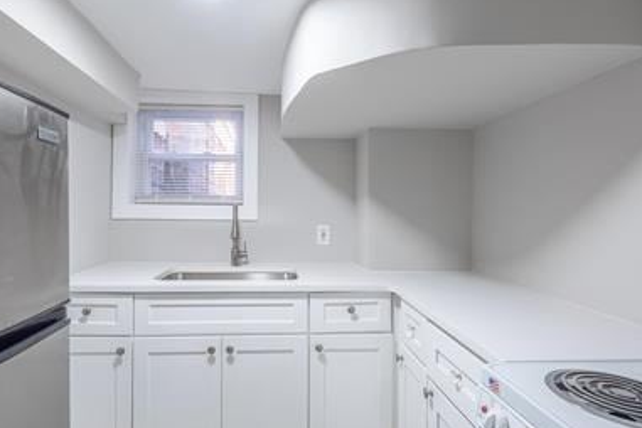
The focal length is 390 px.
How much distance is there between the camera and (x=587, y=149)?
1.47 meters

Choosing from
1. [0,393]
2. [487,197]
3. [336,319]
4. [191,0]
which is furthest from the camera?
[487,197]

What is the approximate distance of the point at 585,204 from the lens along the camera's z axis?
1478mm

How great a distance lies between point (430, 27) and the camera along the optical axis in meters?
1.20

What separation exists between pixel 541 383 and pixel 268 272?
1570 millimetres

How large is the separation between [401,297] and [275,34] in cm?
127

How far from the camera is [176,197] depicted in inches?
96.7

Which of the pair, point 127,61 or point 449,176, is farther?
point 449,176

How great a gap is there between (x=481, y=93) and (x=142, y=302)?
5.62 ft

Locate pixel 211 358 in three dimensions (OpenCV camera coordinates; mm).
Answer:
(-505, 654, 1732)

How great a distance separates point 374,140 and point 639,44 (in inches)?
48.6

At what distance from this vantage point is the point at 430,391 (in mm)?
1402

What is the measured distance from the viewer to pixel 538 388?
0.84 metres

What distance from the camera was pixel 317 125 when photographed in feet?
7.16

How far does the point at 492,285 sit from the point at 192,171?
1.85 m

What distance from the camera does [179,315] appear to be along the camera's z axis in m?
1.73

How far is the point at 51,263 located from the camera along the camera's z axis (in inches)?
32.4

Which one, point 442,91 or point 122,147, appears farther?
point 122,147

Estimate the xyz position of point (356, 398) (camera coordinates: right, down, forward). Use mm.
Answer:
(153, 854, 1813)

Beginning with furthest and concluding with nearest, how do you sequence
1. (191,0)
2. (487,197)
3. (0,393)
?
(487,197), (191,0), (0,393)

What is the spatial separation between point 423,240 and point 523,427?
152cm

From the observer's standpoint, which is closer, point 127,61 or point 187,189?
point 127,61

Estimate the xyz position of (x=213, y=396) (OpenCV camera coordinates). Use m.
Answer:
(-0.50, 0.83, 1.73)
